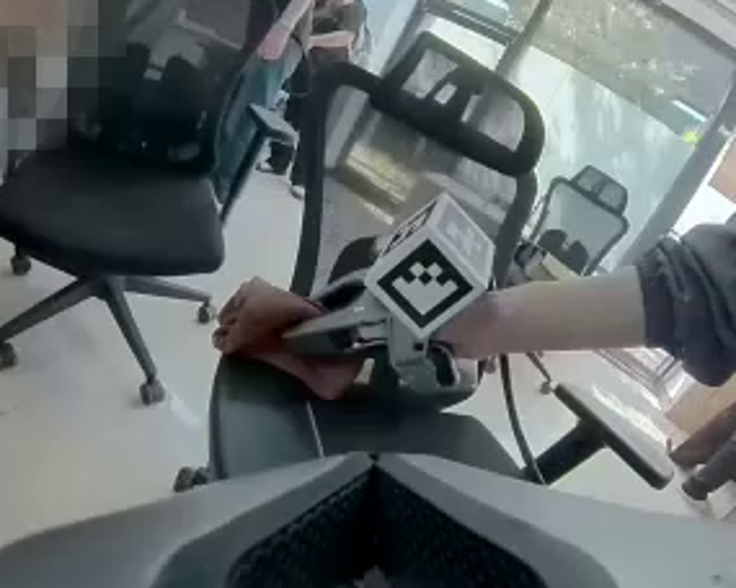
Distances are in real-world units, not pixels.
Please estimate how far the point at (x=169, y=254) lies from the point at (x=460, y=104). Answer: 641 mm.
Please determine how far apart the point at (x=548, y=63) and the point at (x=254, y=223) are. Answer: 2596 mm.
How far from the camera would you say the point at (x=169, y=254) is? Answer: 742 mm.
